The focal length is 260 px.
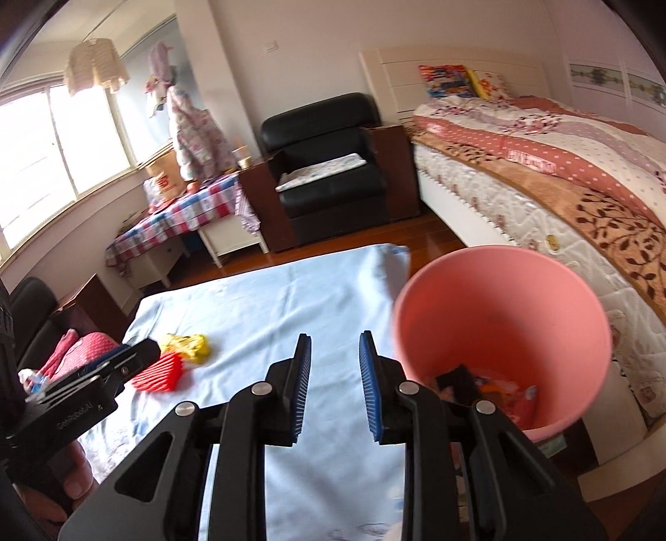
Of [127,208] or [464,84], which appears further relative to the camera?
[127,208]

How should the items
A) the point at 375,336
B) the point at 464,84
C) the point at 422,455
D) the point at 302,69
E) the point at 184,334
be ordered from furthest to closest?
the point at 302,69
the point at 464,84
the point at 184,334
the point at 375,336
the point at 422,455

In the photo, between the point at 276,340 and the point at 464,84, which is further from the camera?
the point at 464,84

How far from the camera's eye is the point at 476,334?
31.4cm

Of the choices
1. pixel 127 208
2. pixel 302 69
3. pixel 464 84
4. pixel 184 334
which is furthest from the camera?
pixel 127 208

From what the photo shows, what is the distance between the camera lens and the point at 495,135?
0.590 meters

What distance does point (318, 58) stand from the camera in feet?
4.567

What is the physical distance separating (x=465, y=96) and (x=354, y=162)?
3.389ft

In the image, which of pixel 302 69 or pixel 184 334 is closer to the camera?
pixel 184 334

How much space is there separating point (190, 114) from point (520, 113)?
188.1cm

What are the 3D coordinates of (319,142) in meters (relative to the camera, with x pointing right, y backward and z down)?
(-0.101, -1.567, -0.892)

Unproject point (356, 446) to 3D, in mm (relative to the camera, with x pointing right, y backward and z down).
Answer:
(18, -174, 139)

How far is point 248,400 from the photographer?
7.1cm

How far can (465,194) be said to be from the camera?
31.74 inches

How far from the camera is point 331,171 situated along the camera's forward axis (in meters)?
1.277

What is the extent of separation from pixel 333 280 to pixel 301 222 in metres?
1.081

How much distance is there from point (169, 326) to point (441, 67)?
2.082 m

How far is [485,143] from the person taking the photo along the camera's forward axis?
630 millimetres

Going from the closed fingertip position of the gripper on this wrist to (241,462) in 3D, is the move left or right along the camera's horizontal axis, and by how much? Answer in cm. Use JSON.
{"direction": "left", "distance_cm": 2.4}

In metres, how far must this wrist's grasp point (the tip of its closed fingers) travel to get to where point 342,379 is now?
0.120

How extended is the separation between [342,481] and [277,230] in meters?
1.376

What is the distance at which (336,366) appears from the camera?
0.247 m

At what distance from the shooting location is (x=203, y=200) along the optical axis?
1314 millimetres

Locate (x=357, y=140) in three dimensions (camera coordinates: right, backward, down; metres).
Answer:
(0.155, -1.541, -0.892)

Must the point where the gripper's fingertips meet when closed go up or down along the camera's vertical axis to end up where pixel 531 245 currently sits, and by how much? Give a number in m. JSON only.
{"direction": "up", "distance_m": 0.110}

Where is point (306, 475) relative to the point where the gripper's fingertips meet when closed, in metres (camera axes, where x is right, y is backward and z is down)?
(-0.023, -0.032, 0.127)

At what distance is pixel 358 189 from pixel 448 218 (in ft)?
1.571
